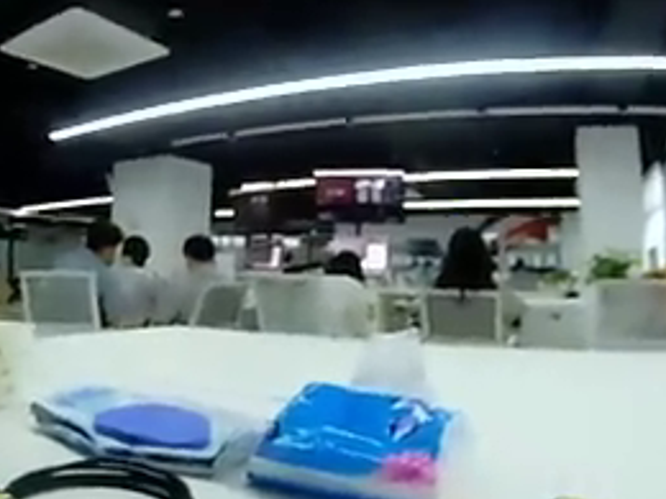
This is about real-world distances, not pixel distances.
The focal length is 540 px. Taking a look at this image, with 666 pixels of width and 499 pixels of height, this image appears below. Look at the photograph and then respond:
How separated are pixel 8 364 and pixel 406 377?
15.42 inches

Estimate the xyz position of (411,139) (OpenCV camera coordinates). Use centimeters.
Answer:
(77.4, -106.9, 522.2)

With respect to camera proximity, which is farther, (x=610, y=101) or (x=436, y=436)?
(x=610, y=101)

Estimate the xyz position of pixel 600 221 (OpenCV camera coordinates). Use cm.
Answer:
(256.9, -28.1, 477.6)

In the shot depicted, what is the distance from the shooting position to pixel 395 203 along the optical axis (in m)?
3.80

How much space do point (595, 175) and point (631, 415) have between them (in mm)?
4913

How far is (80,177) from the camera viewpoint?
474.8cm

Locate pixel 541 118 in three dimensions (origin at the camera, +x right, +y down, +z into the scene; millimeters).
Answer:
(2046, -1261, 4933)

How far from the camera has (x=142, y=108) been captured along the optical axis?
14.926 feet

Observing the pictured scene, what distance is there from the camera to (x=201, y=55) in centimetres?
400.5

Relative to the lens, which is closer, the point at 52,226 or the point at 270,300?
the point at 270,300

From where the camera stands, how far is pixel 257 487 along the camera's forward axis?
0.36 metres

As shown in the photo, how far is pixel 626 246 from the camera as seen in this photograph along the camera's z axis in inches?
183.00

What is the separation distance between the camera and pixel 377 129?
520.4 cm

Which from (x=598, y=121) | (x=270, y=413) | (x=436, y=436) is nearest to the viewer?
(x=436, y=436)

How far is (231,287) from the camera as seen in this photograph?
3.08 m

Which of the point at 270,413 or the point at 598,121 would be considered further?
the point at 598,121

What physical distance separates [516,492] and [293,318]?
269.4 cm

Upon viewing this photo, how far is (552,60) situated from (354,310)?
251.8 centimetres

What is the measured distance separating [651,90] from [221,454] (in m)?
5.06

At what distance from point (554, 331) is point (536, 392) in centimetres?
233.7

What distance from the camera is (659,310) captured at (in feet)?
8.78

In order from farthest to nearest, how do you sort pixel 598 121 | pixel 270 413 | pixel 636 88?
pixel 598 121 > pixel 636 88 > pixel 270 413
